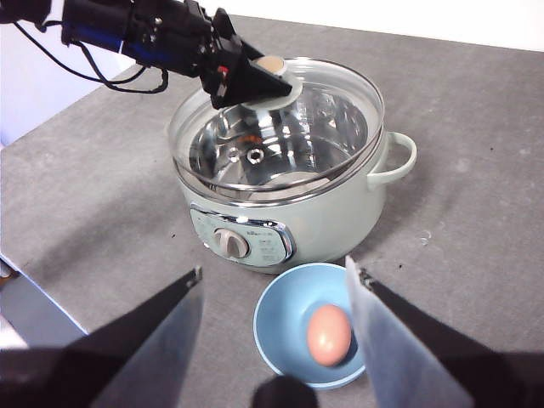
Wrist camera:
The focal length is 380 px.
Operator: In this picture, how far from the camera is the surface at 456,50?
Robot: The depth of the surface at 456,50 is 72 cm.
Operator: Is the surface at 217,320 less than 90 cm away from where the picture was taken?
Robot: yes
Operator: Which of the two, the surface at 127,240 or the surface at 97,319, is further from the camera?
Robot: When the surface at 127,240 and the surface at 97,319 are compared by camera distance, the farther is the surface at 127,240.
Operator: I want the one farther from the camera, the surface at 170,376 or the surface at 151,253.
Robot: Of the surface at 170,376 and the surface at 151,253, the camera is farther from the surface at 151,253.
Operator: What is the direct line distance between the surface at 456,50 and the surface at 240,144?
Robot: Between the surface at 456,50 and the surface at 240,144, the distance is 49 cm.
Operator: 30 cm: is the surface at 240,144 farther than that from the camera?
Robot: yes
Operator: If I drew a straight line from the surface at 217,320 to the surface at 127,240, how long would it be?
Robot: distance from the surface at 217,320 to the surface at 127,240 is roughly 19 cm
